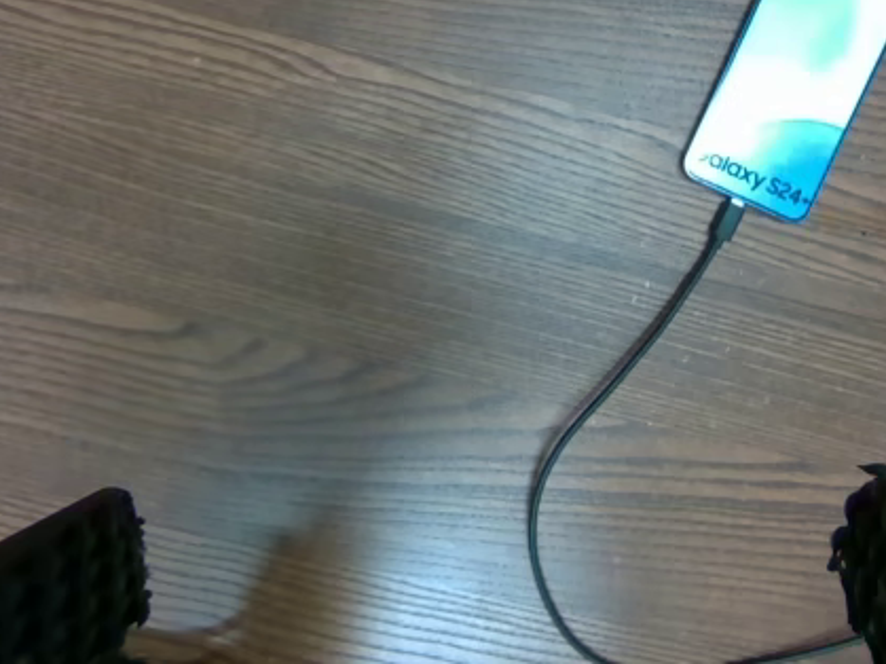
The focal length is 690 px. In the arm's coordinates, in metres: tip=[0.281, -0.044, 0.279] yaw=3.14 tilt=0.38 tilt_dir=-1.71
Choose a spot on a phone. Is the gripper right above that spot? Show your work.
Phone: at (817, 32)
Spot straight below the gripper: (443, 302)
Gap right in the picture ≈ 0.199 m
Gap up in the picture ≈ 0.147 m
Picture right, in the arm's axes = (cos(yaw), sin(yaw)) = (cos(3.14), sin(3.14)) = (-1.000, 0.002)
Picture up, in the arm's axes = (-sin(yaw), cos(yaw)) = (-0.002, -1.000)
Move = gap right × picture right + gap up × picture up = 0.199 × (-1.000, 0.002) + 0.147 × (-0.002, -1.000) = (-0.199, -0.147) m
New position = tip + move = (0.281, -0.044) + (-0.199, -0.147) = (0.082, -0.191) m
Length of the move = √((-0.199)² + (-0.147)²) = 0.247 m
Lined up (within 0.02 m)? 0.247 ≥ 0.02, so no
